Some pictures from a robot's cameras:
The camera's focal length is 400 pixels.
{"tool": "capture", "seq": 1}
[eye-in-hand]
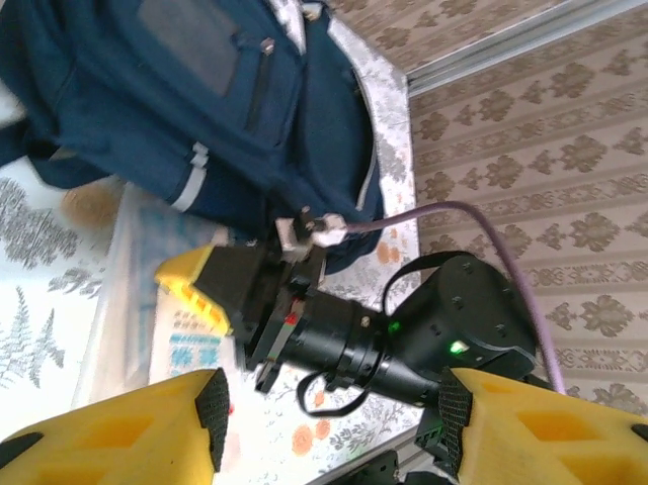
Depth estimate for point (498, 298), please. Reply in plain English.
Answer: About 22.7 cm from the camera.
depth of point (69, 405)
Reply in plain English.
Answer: Around 30.5 cm.
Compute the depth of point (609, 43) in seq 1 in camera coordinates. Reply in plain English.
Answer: Estimated at 68.1 cm.
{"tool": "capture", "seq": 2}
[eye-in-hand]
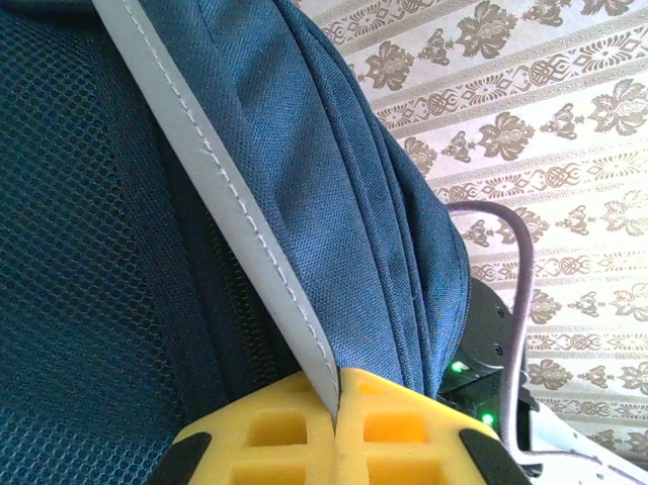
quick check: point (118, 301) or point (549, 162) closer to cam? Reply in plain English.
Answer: It looks like point (118, 301) is nearer.
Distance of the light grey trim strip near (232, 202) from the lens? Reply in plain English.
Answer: 7.3 cm.
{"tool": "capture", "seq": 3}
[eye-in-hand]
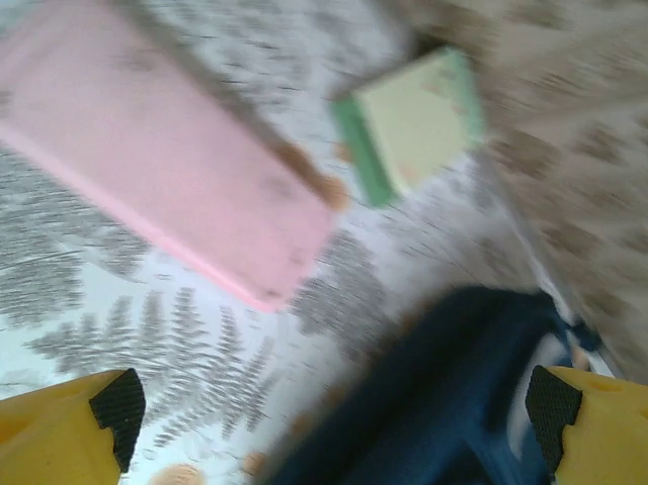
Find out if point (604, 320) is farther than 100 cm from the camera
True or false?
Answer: false
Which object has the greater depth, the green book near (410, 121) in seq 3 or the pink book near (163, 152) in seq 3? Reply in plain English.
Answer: The green book is the more distant one.
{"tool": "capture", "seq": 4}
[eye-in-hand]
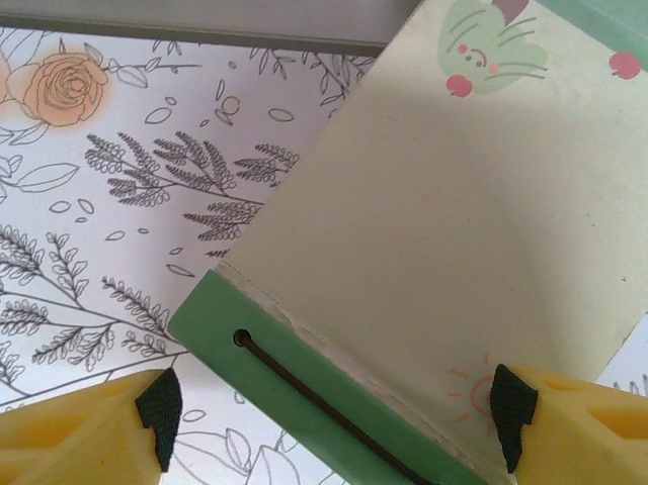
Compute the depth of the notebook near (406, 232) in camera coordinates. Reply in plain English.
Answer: That's 10.7 cm.
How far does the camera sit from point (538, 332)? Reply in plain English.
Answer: Around 10.2 cm.
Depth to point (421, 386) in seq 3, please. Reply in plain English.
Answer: About 28.8 cm.
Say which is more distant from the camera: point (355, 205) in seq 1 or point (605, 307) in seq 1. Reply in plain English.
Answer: Farther: point (605, 307) in seq 1
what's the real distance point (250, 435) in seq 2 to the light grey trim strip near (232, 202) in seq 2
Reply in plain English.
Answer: Close to 4.2 cm.
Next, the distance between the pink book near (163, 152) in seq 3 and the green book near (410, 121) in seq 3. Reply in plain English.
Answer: Straight line: 20.8 cm.
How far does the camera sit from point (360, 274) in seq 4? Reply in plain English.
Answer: Its depth is about 10.6 cm.
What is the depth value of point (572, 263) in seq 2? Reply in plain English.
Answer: The depth is 58.6 cm.
